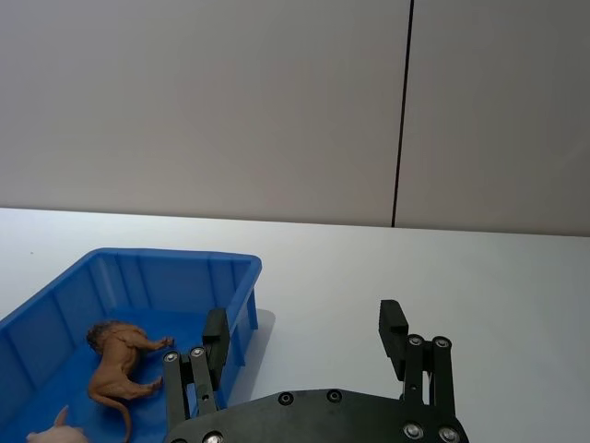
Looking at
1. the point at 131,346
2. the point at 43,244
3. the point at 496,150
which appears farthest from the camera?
the point at 43,244

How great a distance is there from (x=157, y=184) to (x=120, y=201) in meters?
0.08

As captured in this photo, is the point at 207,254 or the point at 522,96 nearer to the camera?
the point at 207,254

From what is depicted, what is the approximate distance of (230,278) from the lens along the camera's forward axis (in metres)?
0.35

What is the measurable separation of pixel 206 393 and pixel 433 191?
0.46 metres

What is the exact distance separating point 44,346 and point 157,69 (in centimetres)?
37.3

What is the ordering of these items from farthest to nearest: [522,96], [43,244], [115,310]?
[43,244]
[522,96]
[115,310]

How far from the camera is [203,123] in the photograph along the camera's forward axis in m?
0.52

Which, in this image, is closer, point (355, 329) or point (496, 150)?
point (355, 329)

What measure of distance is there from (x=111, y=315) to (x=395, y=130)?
40.5 centimetres

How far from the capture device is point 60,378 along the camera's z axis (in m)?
0.30

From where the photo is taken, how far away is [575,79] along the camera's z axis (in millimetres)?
415

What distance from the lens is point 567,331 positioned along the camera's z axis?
13.41 inches

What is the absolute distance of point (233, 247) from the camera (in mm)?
499

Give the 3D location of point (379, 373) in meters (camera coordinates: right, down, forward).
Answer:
(0.072, 0.128, 0.307)

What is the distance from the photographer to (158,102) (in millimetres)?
520

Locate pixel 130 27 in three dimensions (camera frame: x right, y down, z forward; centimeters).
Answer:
(-21.9, -26.0, 48.1)

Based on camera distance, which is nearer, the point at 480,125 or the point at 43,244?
the point at 480,125

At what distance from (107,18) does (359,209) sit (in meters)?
0.43

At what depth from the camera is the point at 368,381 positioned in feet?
0.98

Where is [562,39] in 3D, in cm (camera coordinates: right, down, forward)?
(29.9, -20.3, 40.1)

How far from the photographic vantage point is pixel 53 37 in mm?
500

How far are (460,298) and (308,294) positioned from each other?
0.16 metres
